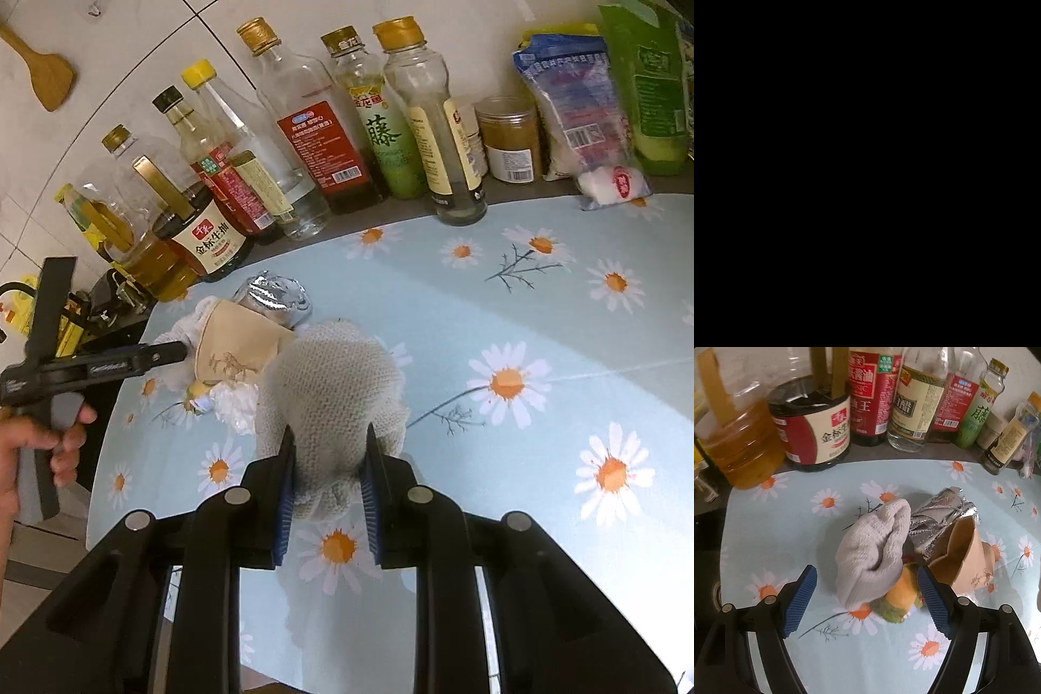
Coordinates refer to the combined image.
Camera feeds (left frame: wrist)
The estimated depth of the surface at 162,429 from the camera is 12.8 in.
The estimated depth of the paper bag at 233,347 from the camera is 9.4 in.
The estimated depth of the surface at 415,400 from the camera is 8.9 in.
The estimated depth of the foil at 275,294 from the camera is 10.9 in.
